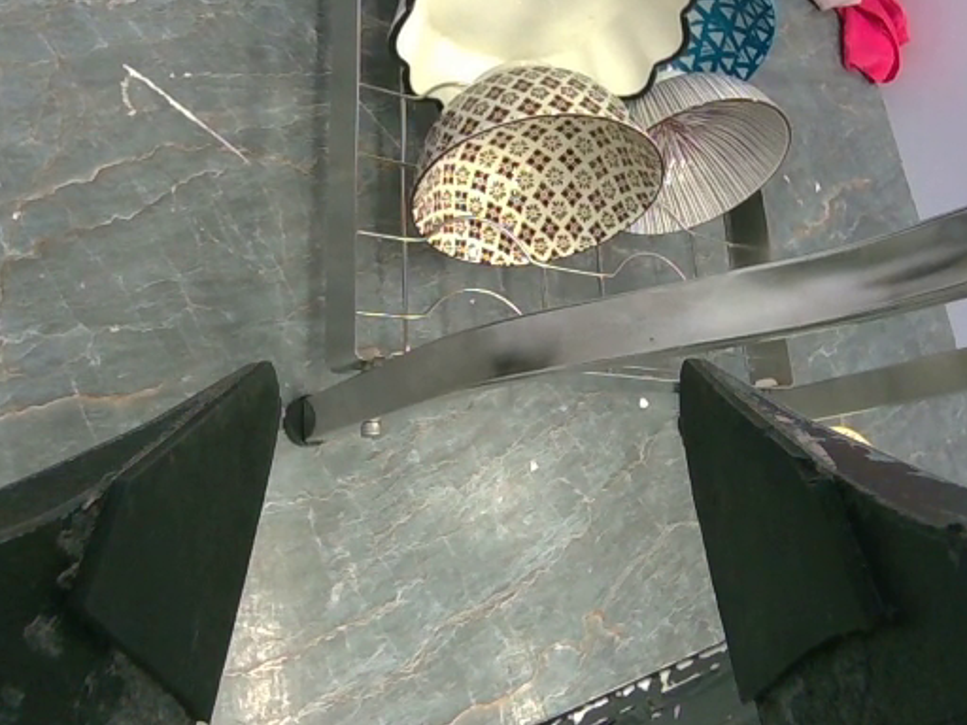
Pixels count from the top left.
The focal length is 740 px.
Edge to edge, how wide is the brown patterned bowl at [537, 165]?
~4.3 inches.
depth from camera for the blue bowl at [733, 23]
~16.2 inches.
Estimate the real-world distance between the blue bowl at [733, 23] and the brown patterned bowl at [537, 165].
~6.0 inches.
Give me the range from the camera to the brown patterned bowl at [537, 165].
~14.1 inches.
